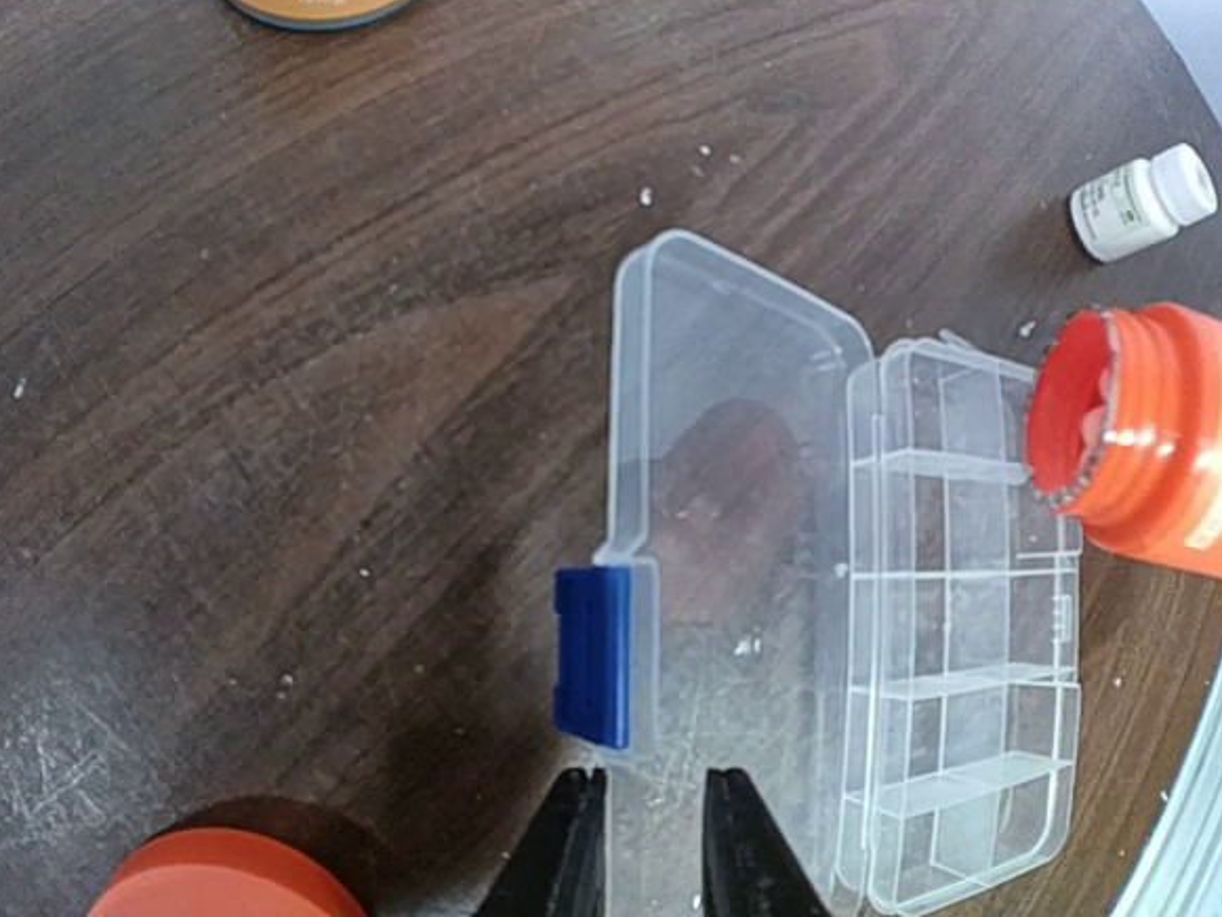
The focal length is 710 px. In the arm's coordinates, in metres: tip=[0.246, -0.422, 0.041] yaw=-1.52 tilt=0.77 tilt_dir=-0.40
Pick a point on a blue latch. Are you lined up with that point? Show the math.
Blue latch: at (594, 596)
Spot straight below the gripper: (590, 760)
Error right in the image ≈ -0.012 m
Error up in the image ≈ 0.030 m
Image right, in the arm's axes = (cos(yaw), sin(yaw)) = (cos(-1.52), sin(-1.52)) = (0.051, -0.999)
Image up, in the arm's axes = (-sin(yaw), cos(yaw)) = (0.999, 0.051)
Move = error right × image right + error up × image up = -0.012 × (0.051, -0.999) + 0.030 × (0.999, 0.051) = (0.029, 0.014) m
Target = tip + move = (0.246, -0.422) + (0.029, 0.014) = (0.275, -0.408) m
Length of the move = √(0.029² + 0.014²) = 0.032 m
Lined up (within 0.02 m)? 0.032 ≥ 0.02, so no
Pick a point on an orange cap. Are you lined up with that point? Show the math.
Orange cap: at (215, 873)
Spot straight below the gripper: (590, 760)
Error right in the image ≈ -0.065 m
Error up in the image ≈ -0.016 m
Image right, in the arm's axes = (cos(yaw), sin(yaw)) = (cos(-1.52), sin(-1.52)) = (0.051, -0.999)
Image up, in the arm's axes = (-sin(yaw), cos(yaw)) = (0.999, 0.051)
Move = error right × image right + error up × image up = -0.065 × (0.051, -0.999) + (-0.016) × (0.999, 0.051) = (-0.019, 0.064) m
Target = tip + move = (0.246, -0.422) + (-0.019, 0.064) = (0.227, -0.358) m
Length of the move = √((-0.019)² + 0.064²) = 0.067 m
Lined up (within 0.02 m)? 0.067 ≥ 0.02, so no
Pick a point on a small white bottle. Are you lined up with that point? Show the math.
Small white bottle: at (1136, 207)
Spot straight below the gripper: (590, 760)
Error right in the image ≈ 0.173 m
Error up in the image ≈ 0.149 m
Image right, in the arm's axes = (cos(yaw), sin(yaw)) = (cos(-1.52), sin(-1.52)) = (0.051, -0.999)
Image up, in the arm's axes = (-sin(yaw), cos(yaw)) = (0.999, 0.051)
Move = error right × image right + error up × image up = 0.173 × (0.051, -0.999) + 0.149 × (0.999, 0.051) = (0.158, -0.165) m
Target = tip + move = (0.246, -0.422) + (0.158, -0.165) = (0.404, -0.587) m
Length of the move = √(0.158² + (-0.165)²) = 0.228 m
Lined up (within 0.02 m)? 0.228 ≥ 0.02, so no
